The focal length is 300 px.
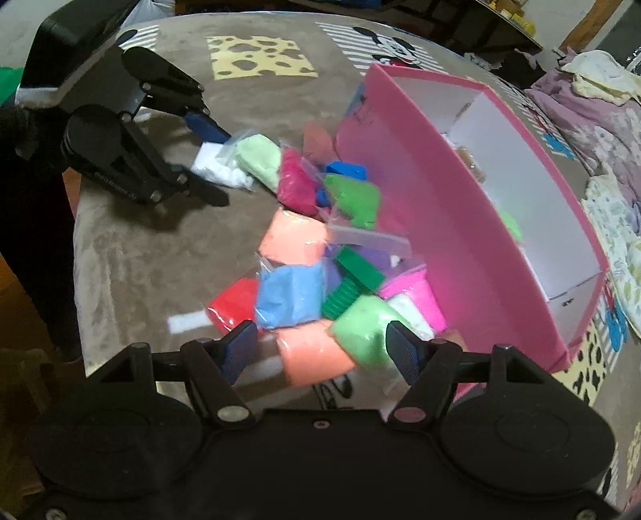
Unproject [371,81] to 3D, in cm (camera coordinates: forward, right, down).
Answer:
(21.6, 4.2, -14.9)

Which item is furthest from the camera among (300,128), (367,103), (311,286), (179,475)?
(300,128)

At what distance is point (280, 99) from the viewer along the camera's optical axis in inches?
11.97

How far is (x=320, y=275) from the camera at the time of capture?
0.209 metres

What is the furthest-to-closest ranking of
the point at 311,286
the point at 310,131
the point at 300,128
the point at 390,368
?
the point at 300,128 > the point at 310,131 > the point at 311,286 > the point at 390,368

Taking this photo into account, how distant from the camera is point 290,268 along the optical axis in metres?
0.197

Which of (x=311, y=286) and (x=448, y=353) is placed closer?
(x=448, y=353)

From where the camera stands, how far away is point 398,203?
0.782ft

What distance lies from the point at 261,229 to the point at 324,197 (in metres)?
0.056

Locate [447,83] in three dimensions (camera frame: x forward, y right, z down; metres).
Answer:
(0.270, 0.140, -0.195)

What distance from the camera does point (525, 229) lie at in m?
0.319

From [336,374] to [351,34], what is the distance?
1.953 ft

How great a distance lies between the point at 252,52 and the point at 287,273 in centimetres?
34.0

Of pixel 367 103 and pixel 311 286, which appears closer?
pixel 311 286

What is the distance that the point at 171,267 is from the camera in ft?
0.652

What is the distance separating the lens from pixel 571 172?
605 millimetres

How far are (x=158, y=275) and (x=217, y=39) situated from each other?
1.221 feet

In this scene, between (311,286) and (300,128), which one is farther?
(300,128)

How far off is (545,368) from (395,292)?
132mm

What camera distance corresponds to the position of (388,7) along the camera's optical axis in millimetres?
987

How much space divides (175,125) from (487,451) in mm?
322

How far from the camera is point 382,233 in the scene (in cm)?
19.6

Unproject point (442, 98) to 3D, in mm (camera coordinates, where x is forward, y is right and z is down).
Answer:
(294, 141, -189)
